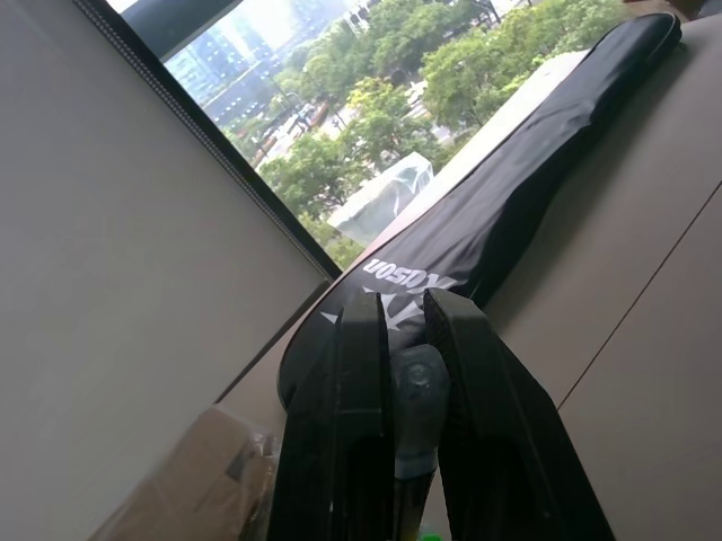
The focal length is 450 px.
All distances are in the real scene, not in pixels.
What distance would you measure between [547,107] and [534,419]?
0.443 m

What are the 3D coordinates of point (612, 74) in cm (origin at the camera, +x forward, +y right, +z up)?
(41.1, 23.6, 18.7)

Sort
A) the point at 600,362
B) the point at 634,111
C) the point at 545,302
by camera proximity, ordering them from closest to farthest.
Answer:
1. the point at 600,362
2. the point at 545,302
3. the point at 634,111

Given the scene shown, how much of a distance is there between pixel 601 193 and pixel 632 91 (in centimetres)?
12.9

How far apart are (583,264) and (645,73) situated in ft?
0.785

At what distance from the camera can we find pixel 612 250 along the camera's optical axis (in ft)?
1.069

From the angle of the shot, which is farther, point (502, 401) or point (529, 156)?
point (529, 156)

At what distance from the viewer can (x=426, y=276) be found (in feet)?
1.213

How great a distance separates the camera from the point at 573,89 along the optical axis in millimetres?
431

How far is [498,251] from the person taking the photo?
34.6 centimetres

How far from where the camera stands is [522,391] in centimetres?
6.6

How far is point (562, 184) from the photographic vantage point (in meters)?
0.388

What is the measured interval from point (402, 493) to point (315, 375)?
0.086 ft

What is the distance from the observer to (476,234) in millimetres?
354

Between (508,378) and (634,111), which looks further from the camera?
(634,111)

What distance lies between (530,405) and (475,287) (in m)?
0.284

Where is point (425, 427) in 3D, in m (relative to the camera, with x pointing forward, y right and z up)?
(0.071, 0.010, -0.025)

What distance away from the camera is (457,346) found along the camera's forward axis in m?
0.072

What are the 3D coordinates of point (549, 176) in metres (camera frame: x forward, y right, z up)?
(0.373, 0.160, 0.082)

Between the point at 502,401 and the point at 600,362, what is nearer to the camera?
the point at 502,401

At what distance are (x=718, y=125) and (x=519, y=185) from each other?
0.166 metres

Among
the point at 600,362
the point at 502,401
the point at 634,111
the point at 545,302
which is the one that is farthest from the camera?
the point at 634,111

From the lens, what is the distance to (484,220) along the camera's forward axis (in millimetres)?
358
